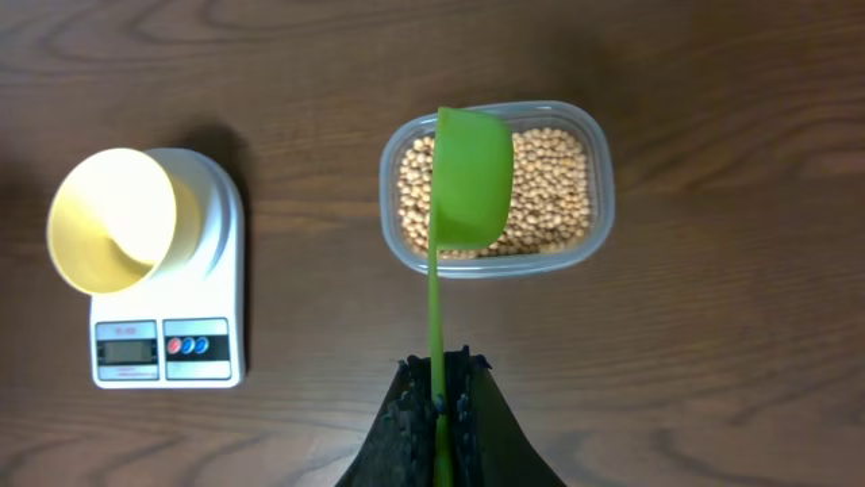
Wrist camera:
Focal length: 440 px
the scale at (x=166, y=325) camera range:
395 mm.
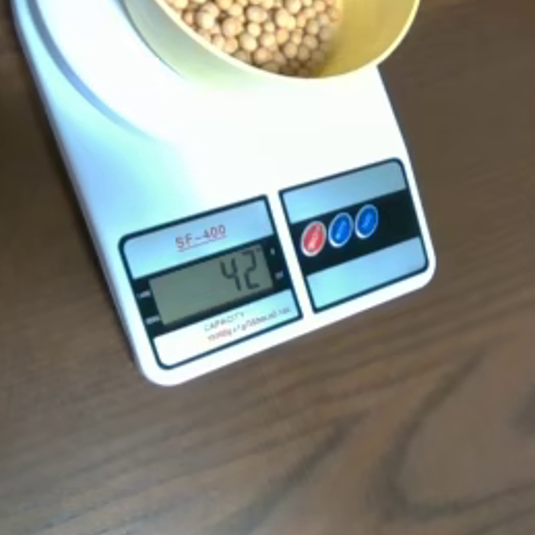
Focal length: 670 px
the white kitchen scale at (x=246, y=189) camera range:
282 mm.
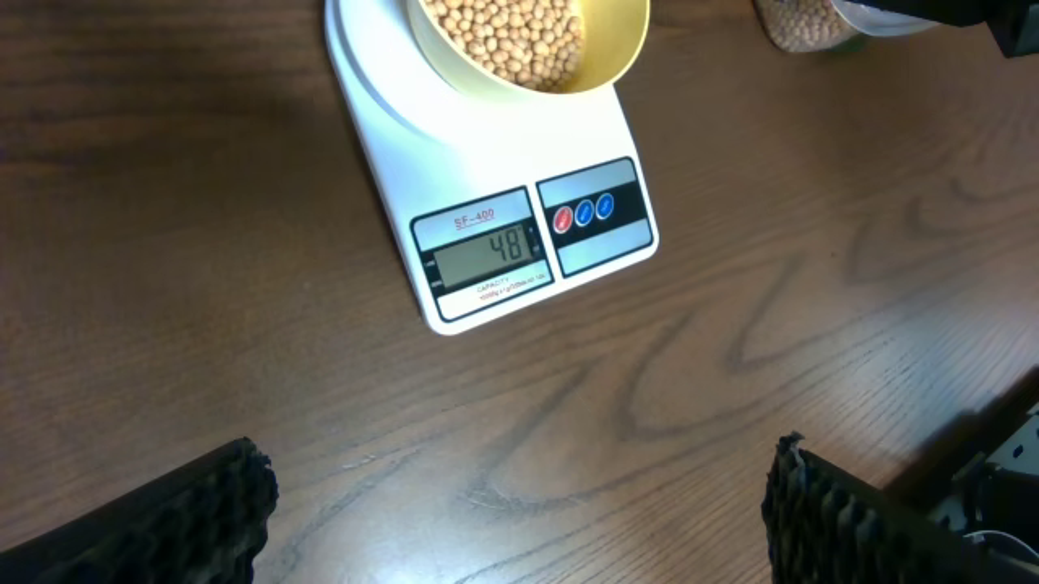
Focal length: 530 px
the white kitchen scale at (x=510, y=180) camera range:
282 mm.
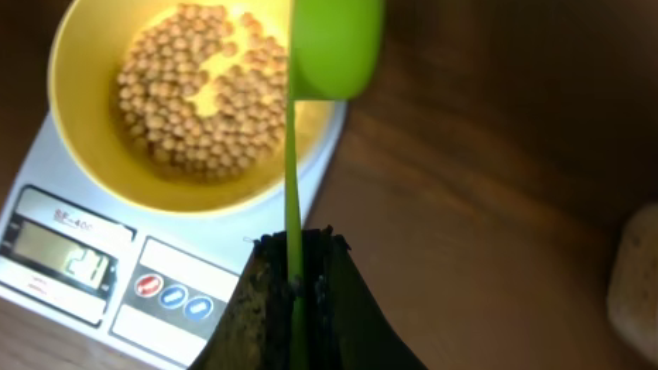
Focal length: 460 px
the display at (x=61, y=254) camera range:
243 mm.
